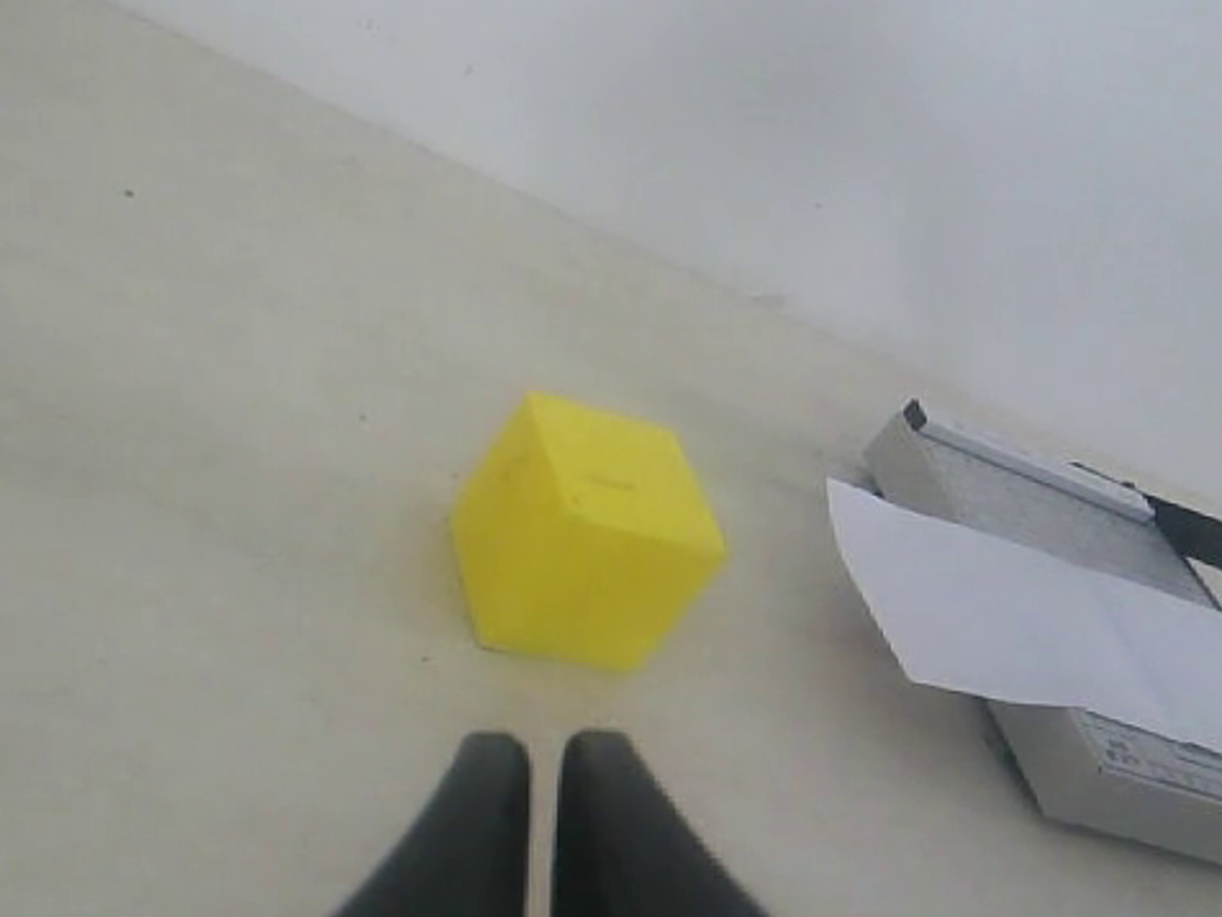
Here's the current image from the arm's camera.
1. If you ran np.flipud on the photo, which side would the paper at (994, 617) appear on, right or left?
Right.
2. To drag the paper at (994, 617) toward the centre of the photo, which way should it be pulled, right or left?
Left.
